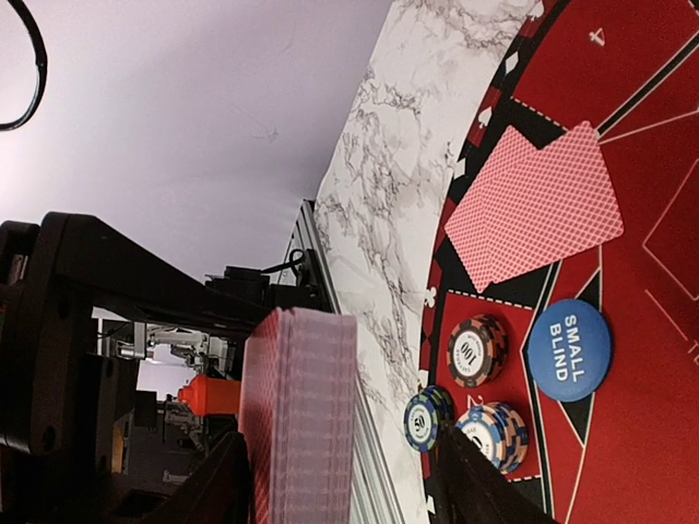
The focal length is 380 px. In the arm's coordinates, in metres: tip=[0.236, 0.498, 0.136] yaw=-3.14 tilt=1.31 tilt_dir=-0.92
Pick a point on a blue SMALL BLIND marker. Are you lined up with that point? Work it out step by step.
Blue SMALL BLIND marker: at (569, 349)
Going straight down, the gripper lands at: (583, 414)
Offset right in the image ~ -0.001 m
Offset up in the image ~ 0.032 m
Image right, in the arm's axes = (cos(yaw), sin(yaw)) = (cos(-3.14), sin(-3.14)) = (-1.000, -0.002)
Image up, in the arm's axes = (-sin(yaw), cos(yaw)) = (0.002, -1.000)
Move = offset right * image right + offset up * image up = -0.001 * (-1.000, -0.002) + 0.032 * (0.002, -1.000) = (0.001, -0.032) m
New position = tip + move = (0.236, 0.498) + (0.001, -0.032) = (0.237, 0.466) m
Length of the move = sqrt(0.001**2 + (-0.032)**2) = 0.032 m
Lined up (within 0.02 m)? 0.032 >= 0.02, so no
